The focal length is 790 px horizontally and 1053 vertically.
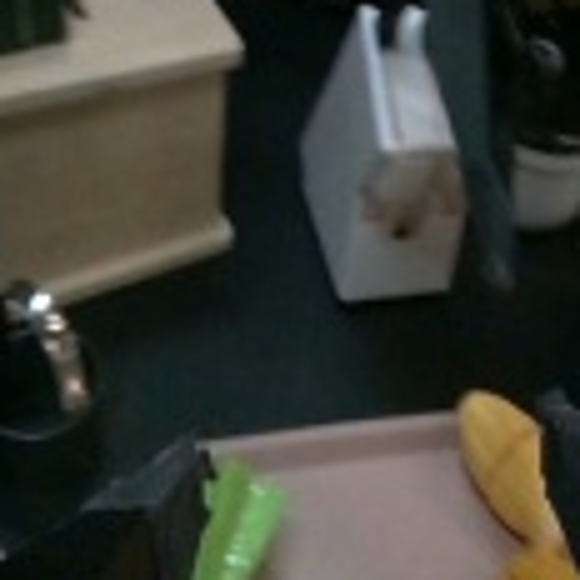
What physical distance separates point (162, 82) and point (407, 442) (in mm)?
204

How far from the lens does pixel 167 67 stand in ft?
1.456

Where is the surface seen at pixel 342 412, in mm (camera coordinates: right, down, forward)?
(31, 53, 452)

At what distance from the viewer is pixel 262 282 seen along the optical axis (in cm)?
51.3

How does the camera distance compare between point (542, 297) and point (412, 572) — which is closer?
point (412, 572)

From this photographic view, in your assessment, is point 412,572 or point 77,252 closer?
point 412,572

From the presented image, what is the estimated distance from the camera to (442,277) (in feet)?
1.687

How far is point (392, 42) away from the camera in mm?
454

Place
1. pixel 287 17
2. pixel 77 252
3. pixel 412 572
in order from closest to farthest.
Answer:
pixel 412 572, pixel 77 252, pixel 287 17

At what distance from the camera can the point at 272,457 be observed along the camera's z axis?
40.7cm

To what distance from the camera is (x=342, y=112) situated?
1.623 ft

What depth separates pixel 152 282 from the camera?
0.506 meters

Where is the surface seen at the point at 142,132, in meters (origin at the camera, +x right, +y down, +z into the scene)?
(-0.084, -0.068, 0.464)

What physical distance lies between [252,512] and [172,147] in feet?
0.620

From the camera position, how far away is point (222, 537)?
36.1 cm

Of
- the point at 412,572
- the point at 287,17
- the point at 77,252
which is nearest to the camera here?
the point at 412,572

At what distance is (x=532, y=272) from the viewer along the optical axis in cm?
53.8

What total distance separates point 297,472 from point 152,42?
197 millimetres

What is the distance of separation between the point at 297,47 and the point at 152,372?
316 millimetres

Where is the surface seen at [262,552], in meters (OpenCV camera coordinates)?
(-0.012, 0.091, 0.362)

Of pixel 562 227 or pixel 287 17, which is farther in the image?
pixel 287 17

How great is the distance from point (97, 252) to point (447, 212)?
0.216m

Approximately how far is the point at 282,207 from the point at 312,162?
3.2cm
